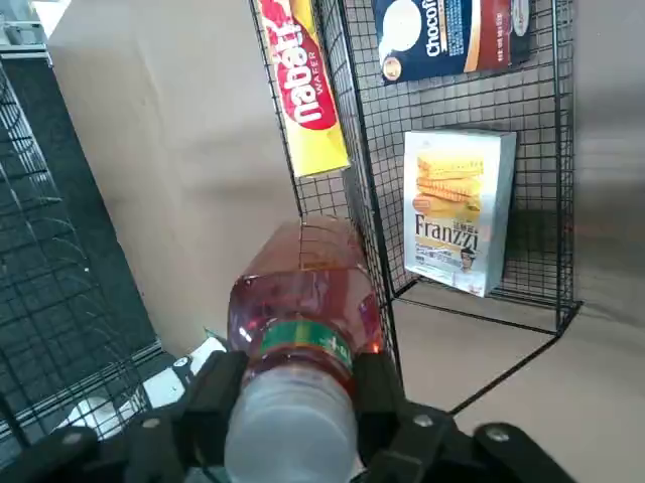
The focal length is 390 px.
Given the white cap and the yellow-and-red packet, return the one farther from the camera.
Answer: the yellow-and-red packet
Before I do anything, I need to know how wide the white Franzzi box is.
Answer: 104 mm
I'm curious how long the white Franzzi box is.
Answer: 158 mm
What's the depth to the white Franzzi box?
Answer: 375 mm
